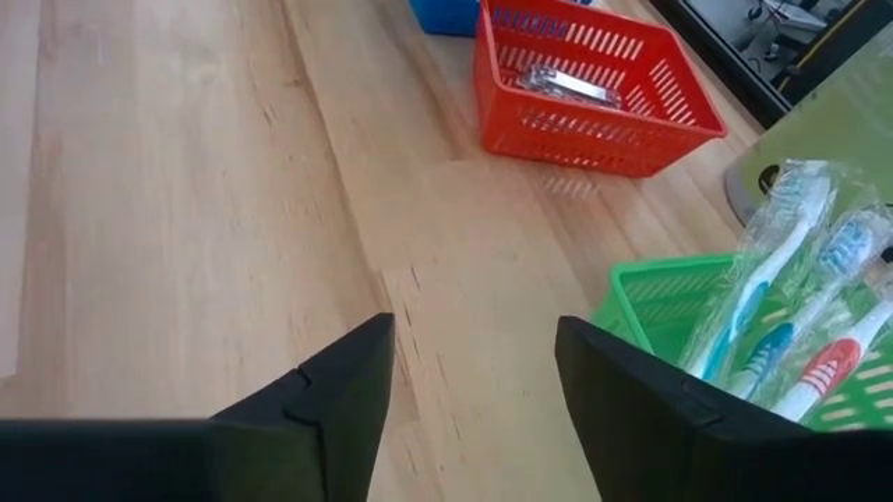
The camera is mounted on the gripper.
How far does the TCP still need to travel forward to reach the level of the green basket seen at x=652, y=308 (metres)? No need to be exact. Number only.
0.10
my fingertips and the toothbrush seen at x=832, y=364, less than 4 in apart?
nope
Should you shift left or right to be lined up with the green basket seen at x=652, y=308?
right
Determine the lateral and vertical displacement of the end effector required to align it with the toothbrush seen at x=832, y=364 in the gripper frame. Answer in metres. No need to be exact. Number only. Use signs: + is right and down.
(0.17, 0.06)
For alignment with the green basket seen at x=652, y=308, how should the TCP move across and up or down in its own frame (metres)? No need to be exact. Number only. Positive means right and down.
(0.09, 0.05)
